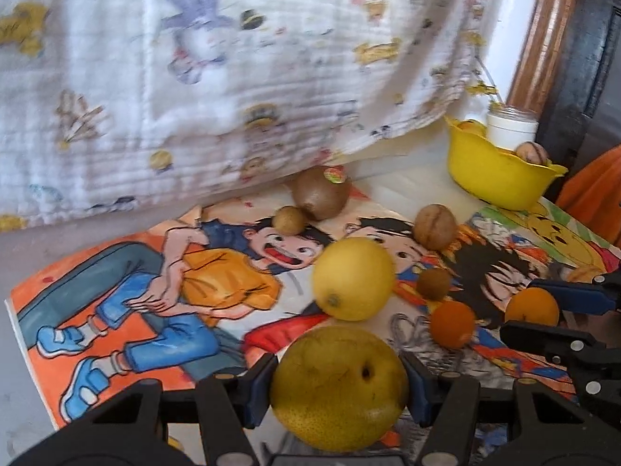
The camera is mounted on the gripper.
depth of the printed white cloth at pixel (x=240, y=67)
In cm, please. 18.9 cm.
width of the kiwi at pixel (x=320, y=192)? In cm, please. 5.8 cm.
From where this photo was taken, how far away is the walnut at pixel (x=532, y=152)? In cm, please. 40.4 cm.
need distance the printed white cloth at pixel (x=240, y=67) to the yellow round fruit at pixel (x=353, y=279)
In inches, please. 6.1 in.
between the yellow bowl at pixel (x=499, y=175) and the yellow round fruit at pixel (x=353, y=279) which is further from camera The yellow bowl.
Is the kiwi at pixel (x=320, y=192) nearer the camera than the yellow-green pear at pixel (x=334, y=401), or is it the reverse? The yellow-green pear.
